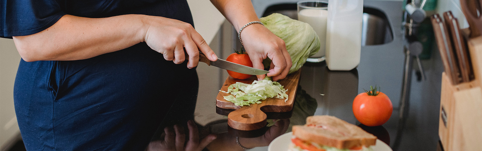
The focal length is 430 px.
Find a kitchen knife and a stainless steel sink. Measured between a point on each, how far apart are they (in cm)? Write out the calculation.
Kitchen knife: pixel (231, 66), depth ≈ 76.0 cm
Stainless steel sink: pixel (369, 27), depth ≈ 139.4 cm
Gap across the image ≈ 46.0 cm
Depth gap = 139.4 − 76.0 = 63.4 cm
Total distance = √(gap across the image² + depth gap²) = √(46.0² + 63.4²) = 78.3 cm
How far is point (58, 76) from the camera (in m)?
0.698
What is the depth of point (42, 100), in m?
0.718
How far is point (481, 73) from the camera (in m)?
0.460
